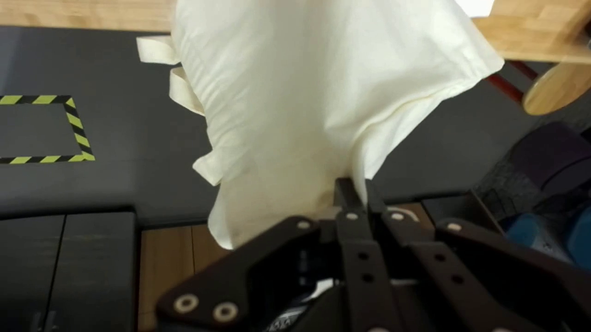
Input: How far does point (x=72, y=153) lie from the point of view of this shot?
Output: 5.2 ft.
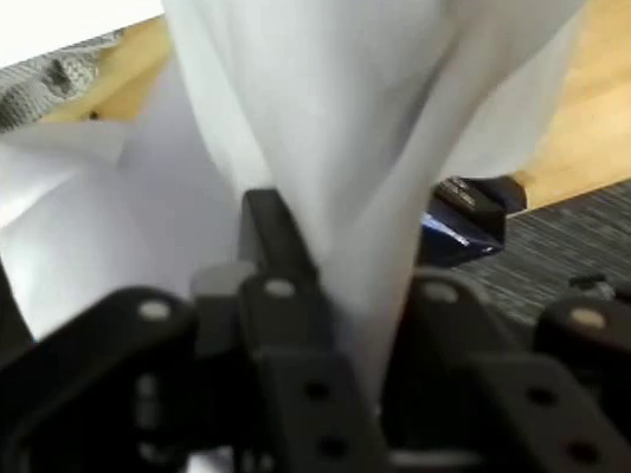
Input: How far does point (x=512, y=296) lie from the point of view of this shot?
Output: 8.9 ft.
